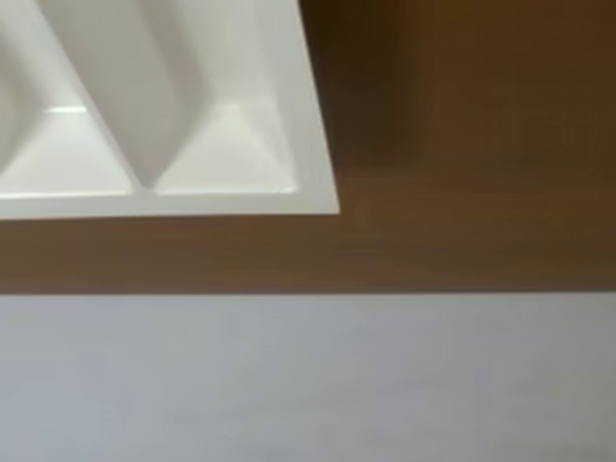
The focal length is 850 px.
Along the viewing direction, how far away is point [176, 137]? 41.3 cm
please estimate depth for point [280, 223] 52.9 cm
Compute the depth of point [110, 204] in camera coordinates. 42.2 cm
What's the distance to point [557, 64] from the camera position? 37.9 cm
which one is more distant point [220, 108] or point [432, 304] point [432, 304]
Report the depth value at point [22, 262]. 59.9 cm
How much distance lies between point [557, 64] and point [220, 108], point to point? 16.3 cm
